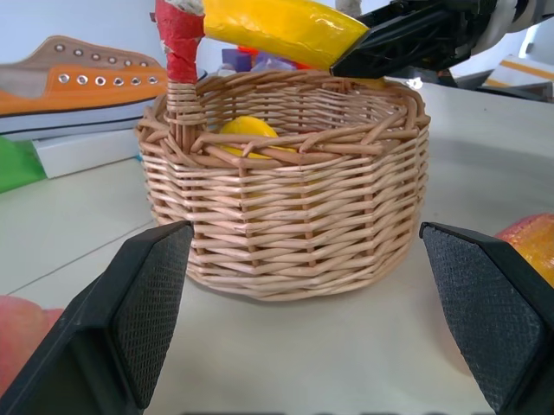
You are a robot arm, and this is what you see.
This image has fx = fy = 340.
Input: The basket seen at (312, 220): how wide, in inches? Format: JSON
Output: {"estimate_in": 6.6}
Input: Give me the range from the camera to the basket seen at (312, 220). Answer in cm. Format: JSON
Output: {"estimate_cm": 17.9}
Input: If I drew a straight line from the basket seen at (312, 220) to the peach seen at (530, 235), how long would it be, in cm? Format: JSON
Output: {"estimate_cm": 12.5}
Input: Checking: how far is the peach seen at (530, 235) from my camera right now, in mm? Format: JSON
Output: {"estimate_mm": 190}
